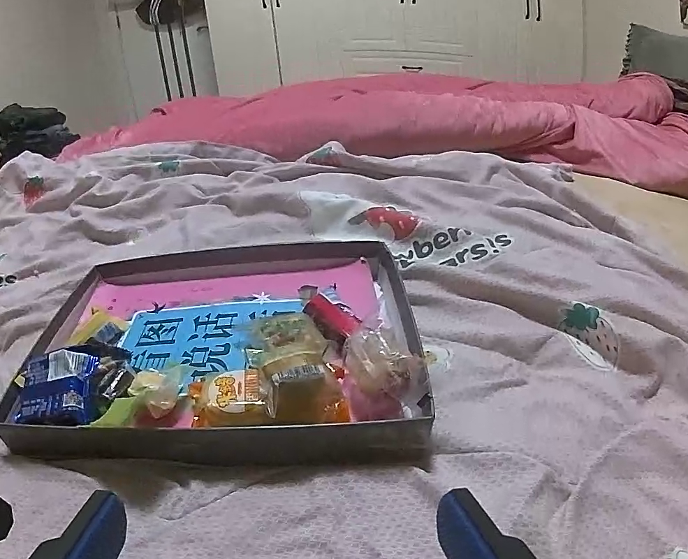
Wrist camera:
<question>In this picture, how far from the camera is point (x=179, y=84) (millimetres)?</question>
<answer>2982</answer>
<question>Say which is more distant from the camera: point (x=566, y=310) or point (x=450, y=145).</question>
<answer>point (x=450, y=145)</answer>
<question>What depth would a depth sensor at the camera report for point (x=263, y=38) (millimetres)?</question>
<answer>2333</answer>
<question>Who's farther from the camera here, point (x=613, y=389) or point (x=293, y=434)?</question>
<answer>point (x=613, y=389)</answer>
<question>Could you tell me how far apart point (x=263, y=38) and point (x=179, y=84) really are (millimetres)?</question>
<answer>1018</answer>
